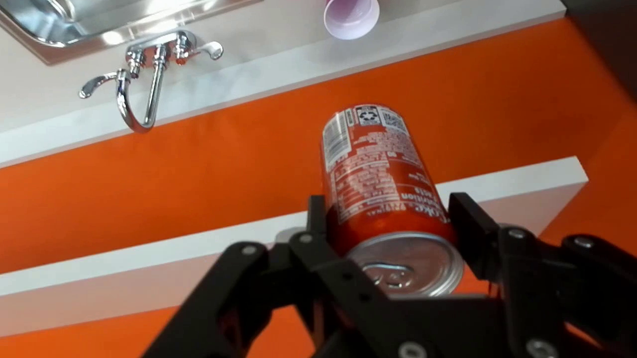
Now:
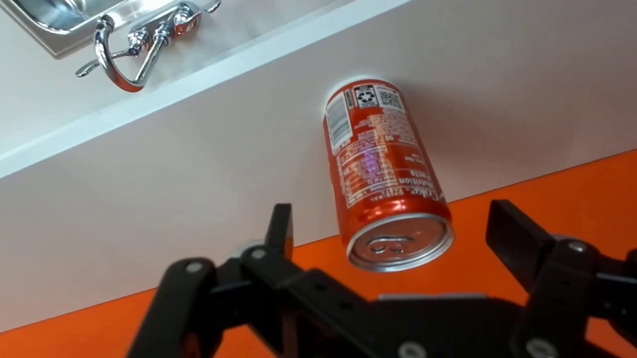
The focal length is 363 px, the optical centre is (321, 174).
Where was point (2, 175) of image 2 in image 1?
[110, 274]
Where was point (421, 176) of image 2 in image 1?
moved
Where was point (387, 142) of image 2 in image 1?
moved
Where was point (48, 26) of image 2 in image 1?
[45, 40]
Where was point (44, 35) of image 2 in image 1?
[38, 46]
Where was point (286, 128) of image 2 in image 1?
hidden
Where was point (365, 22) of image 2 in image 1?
hidden
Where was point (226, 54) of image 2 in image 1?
[218, 76]
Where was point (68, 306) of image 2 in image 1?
[112, 317]
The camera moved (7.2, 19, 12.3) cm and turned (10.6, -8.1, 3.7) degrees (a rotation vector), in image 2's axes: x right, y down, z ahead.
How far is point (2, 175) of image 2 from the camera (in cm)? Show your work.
Same point in image 1: (110, 274)
Lens distortion: small
With the camera's turn undone = (110, 274) rotated by (-10.6, 8.1, -3.7) degrees = (170, 353)
Disparity in y = 353 − 175 = 178 px
Pixels from centre = 353 − 174 = 179 px
Depth = (focal length × move down − pixels from centre × move ahead) / disparity = (363 × 19 − 179 × 12.3) / 178 = (6897 − 2201.7) / 178 = 4695.3 / 178 = 26.4 cm
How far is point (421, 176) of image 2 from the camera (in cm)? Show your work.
Same point in image 1: it moved, so can't triangulate
Depth ≈ 17.1 cm
